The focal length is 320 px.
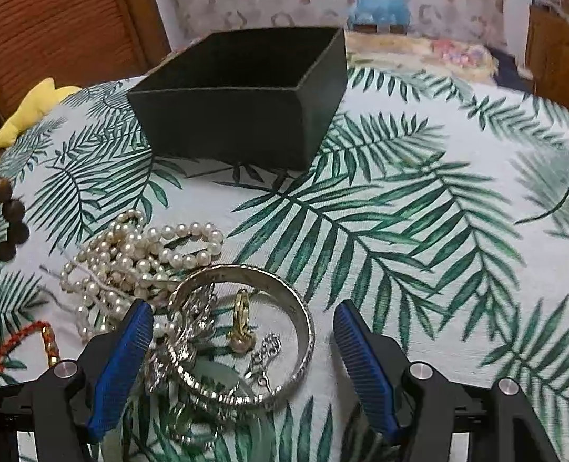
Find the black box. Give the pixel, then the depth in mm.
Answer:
(245, 101), 167 mm

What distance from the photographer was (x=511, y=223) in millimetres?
151

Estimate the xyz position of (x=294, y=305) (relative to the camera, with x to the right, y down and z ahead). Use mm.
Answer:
(4, 31, 133)

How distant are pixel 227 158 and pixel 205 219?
0.165ft

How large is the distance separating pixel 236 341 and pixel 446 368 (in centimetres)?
8.9

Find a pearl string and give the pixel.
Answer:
(135, 264)

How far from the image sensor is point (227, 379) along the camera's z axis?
0.400 feet

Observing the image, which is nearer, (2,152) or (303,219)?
(303,219)

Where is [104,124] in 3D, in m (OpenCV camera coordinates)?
(-0.189, -0.114, 0.294)

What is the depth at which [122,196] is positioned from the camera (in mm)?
207

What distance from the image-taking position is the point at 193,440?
0.346 ft

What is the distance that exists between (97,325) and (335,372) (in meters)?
0.119

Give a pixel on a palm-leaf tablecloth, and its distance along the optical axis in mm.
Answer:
[456, 238], 151 mm

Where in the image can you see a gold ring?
(240, 322)

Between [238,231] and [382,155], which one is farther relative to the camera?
[382,155]

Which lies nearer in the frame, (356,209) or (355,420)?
(355,420)

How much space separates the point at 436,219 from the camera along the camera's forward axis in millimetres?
160

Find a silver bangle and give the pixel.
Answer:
(287, 359)

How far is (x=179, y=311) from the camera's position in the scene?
0.396ft

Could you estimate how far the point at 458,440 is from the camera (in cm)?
9.2

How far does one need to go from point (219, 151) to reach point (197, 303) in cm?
11.5

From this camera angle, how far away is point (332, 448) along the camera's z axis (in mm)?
100
